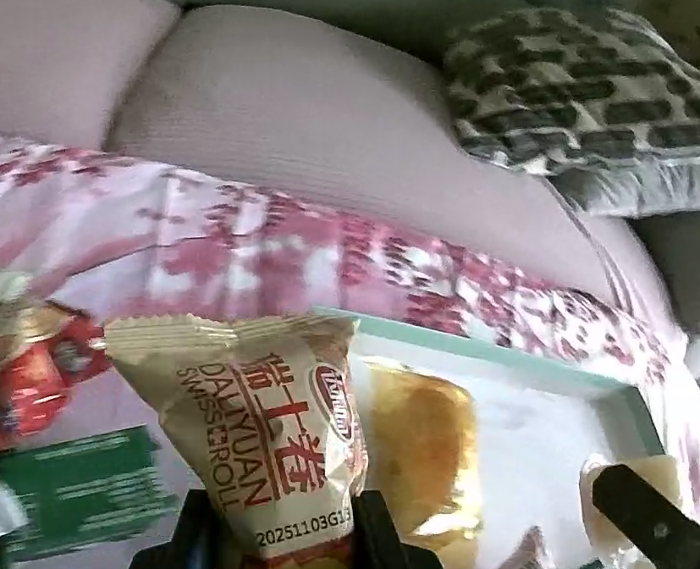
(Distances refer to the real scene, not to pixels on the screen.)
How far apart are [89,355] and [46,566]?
9.0 cm

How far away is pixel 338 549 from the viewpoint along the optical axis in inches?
3.68

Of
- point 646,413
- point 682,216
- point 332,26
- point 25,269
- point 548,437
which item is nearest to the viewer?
point 25,269

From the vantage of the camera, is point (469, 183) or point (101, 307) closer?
point (101, 307)

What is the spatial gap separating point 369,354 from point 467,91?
45.9cm

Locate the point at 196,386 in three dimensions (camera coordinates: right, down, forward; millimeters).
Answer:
(-32, 21, 103)

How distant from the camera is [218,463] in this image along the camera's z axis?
0.10 m

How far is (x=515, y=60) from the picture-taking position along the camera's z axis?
606mm

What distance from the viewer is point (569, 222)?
0.60 m

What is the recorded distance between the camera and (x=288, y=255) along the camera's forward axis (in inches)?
13.41

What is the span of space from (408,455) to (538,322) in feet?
0.82

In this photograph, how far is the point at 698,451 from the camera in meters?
0.43

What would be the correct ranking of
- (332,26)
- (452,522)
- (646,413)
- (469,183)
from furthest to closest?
(332,26), (469,183), (646,413), (452,522)

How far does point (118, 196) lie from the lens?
31.6cm

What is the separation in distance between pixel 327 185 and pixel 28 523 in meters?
0.35

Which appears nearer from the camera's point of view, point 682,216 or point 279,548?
point 279,548

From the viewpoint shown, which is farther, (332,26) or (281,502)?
(332,26)

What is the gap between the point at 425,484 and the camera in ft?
0.71

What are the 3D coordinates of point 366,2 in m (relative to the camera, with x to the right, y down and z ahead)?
(0.045, -0.502, 0.828)

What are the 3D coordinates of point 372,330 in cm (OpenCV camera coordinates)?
(1.3, 2.6, 29.7)

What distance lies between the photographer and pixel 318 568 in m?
0.09

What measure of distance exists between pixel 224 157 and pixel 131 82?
21.7cm

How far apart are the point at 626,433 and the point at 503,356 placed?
0.15 metres
